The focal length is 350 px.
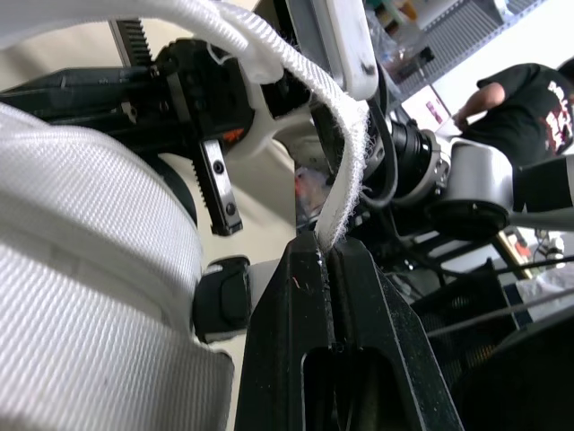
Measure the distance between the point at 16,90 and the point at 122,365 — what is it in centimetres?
8.8

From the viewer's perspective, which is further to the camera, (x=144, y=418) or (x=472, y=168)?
(x=472, y=168)

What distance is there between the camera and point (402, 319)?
0.07 meters

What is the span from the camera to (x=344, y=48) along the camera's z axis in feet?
0.37

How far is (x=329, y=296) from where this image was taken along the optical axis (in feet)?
0.22

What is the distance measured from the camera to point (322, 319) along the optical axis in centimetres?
6.1

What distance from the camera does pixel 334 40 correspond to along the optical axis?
114 mm

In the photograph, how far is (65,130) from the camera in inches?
3.60

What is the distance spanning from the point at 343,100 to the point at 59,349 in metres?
0.07

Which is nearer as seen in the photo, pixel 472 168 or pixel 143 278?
pixel 143 278

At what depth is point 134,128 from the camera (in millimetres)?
138

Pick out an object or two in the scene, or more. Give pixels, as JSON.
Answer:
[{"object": "white strap", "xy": [346, 152]}]

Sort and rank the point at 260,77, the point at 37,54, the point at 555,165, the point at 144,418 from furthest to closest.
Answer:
the point at 555,165 → the point at 37,54 → the point at 260,77 → the point at 144,418

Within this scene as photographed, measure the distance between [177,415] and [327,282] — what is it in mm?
39

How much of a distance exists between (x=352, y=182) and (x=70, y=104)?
0.10 metres

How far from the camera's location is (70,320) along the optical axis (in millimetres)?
66

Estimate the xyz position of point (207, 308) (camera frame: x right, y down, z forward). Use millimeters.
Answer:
(-25, 29, 111)

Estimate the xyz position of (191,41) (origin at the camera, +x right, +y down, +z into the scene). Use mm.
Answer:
(-38, -68, 137)
